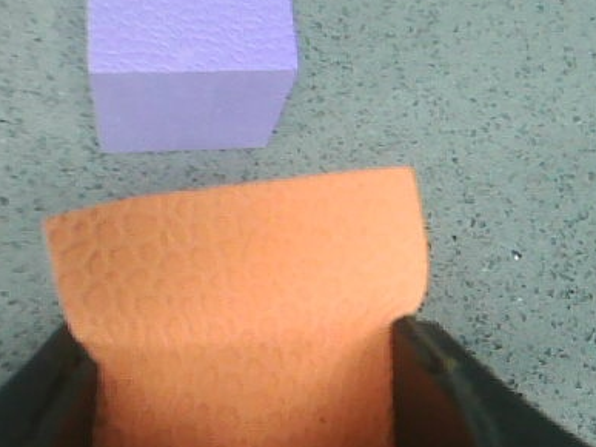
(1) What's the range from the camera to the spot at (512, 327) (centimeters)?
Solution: around 27 centimeters
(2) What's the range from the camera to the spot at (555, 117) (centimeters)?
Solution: around 30 centimeters
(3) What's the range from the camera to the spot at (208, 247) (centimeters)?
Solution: around 11 centimeters
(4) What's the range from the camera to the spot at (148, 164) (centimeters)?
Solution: around 26 centimeters
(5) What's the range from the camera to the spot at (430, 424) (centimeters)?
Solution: around 10 centimeters
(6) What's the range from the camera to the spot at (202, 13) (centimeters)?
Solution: around 22 centimeters
